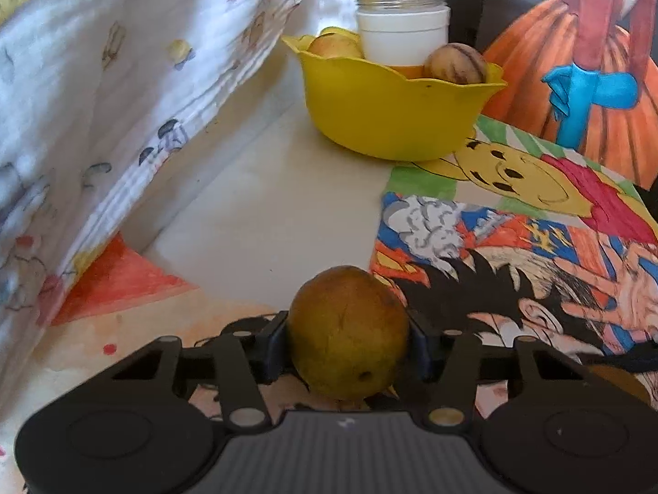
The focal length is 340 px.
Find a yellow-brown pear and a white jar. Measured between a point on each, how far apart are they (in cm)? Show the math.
Yellow-brown pear: at (348, 330), depth ≈ 11.1 cm
White jar: at (404, 28), depth ≈ 22.9 cm
Gap in the image plane ≈ 20.0 cm
Depth gap = 22.9 − 11.1 = 11.8 cm
Total distance = √(gap in the image plane² + depth gap²) = √(20.0² + 11.8²) = 23.2 cm
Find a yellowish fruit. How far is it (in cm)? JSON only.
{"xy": [335, 46], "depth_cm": 26.5}
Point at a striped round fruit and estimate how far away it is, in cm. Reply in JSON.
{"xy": [455, 63], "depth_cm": 22.1}
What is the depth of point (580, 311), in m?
0.198
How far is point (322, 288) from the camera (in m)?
0.124
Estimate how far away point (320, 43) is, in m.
0.266
